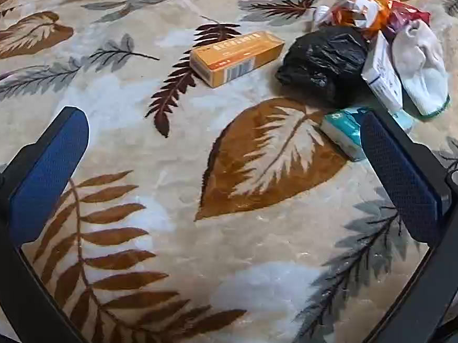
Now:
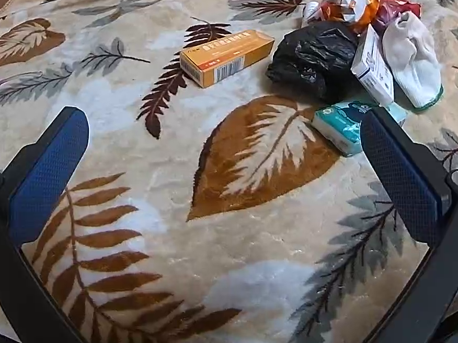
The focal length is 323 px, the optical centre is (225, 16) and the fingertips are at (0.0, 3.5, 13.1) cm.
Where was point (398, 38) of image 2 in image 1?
[408, 46]
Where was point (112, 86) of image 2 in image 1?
[120, 82]
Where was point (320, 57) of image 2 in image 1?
[331, 61]
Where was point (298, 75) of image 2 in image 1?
[308, 79]
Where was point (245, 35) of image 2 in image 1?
[256, 36]
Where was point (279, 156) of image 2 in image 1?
[288, 159]
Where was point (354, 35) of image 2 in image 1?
[364, 40]
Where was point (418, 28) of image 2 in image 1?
[427, 37]
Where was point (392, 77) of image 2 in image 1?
[400, 84]
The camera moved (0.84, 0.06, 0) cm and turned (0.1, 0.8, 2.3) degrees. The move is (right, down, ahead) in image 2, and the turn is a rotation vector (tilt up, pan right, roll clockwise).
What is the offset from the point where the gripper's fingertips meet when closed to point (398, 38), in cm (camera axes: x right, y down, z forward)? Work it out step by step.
Match in image 1: (408, 46)
Lens distortion: too large to triangulate
Depth by eye ≈ 29.2 cm
Right of the camera ≈ 17.5 cm
Down from the camera ≈ 2.3 cm
From the fingertips = (right, down, depth) - fingertips = (17.5, 2.3, 29.2) - (0.0, 3.5, 13.1) = (17.5, -1.2, 16.1) cm
Would the fingertips close on that exact spot? no
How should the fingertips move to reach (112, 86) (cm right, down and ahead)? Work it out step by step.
Match in image 1: (120, 82)
Lens distortion: small
With the camera's turn undone = (120, 82) rotated by (-0.1, -0.8, -2.3) degrees = (118, 87)
Parallax in x = 118 - 112 = 6 px, too small to triangulate
Depth by eye ≈ 32.7 cm
Right of the camera ≈ -12.2 cm
Down from the camera ≈ 7.5 cm
From the fingertips = (right, down, depth) - fingertips = (-12.2, 7.5, 32.7) - (0.0, 3.5, 13.1) = (-12.2, 4.0, 19.6) cm
Would the fingertips close on that exact spot? no
